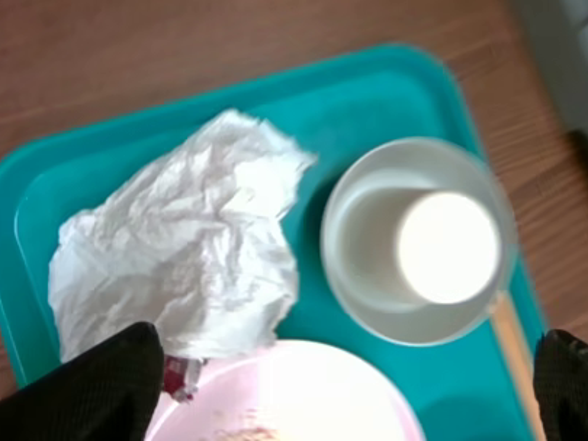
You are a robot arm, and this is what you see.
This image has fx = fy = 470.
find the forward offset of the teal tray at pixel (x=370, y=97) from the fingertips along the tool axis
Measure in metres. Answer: approximately 0.251 metres
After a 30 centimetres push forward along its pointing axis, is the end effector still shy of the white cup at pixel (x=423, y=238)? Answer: no
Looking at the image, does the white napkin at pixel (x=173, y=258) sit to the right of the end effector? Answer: no
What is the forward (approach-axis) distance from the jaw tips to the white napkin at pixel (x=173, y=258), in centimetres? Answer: approximately 13.6 centimetres
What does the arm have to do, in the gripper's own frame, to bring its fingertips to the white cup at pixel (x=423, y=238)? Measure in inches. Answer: 1.4 inches right, then 2.2 inches down, then 5.0 inches forward
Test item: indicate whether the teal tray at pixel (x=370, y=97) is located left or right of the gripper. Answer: right
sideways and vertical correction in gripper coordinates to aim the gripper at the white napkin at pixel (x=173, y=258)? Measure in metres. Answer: 0.094 metres left, then 0.075 metres down
